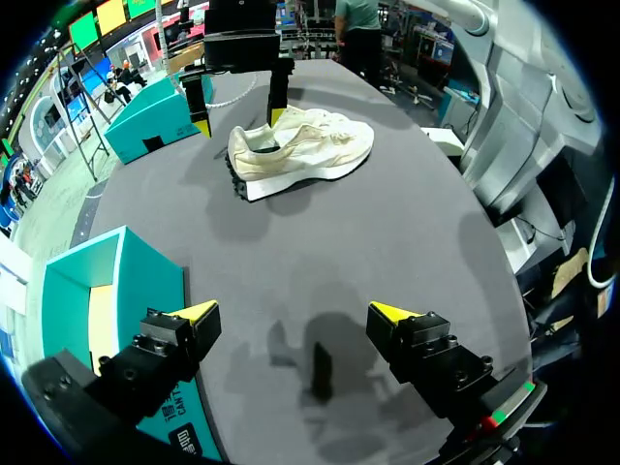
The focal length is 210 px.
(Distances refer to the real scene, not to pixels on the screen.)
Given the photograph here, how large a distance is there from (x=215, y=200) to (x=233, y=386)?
31.1 centimetres

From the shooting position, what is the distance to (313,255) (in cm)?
29.7

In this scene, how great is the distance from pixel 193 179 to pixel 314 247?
0.295 meters

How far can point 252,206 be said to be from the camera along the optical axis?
34.1 centimetres

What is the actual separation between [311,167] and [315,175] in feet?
0.087

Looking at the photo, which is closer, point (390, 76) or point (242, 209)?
point (242, 209)

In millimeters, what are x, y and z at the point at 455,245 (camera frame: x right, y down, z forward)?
(274, 25, 294)

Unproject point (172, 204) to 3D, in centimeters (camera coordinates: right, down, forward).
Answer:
(-26.3, -5.5, 35.2)

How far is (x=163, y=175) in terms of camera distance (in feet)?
1.302

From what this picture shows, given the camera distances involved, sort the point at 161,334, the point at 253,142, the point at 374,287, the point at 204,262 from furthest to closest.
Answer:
the point at 253,142 > the point at 204,262 > the point at 374,287 > the point at 161,334

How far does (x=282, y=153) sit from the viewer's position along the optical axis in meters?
0.288

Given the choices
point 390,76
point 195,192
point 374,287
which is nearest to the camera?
point 374,287

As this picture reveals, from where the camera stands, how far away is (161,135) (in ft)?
1.397

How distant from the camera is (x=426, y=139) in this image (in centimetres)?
43.8

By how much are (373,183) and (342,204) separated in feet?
0.269

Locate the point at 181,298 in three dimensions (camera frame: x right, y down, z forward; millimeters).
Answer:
(-181, 100, 255)

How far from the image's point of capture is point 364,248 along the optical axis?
11.78 inches

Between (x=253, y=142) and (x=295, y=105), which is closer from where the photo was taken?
(x=253, y=142)

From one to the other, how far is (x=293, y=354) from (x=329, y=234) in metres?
0.181

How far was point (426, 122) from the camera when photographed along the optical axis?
1834mm

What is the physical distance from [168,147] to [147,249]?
408mm

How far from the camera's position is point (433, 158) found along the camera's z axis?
0.402 m
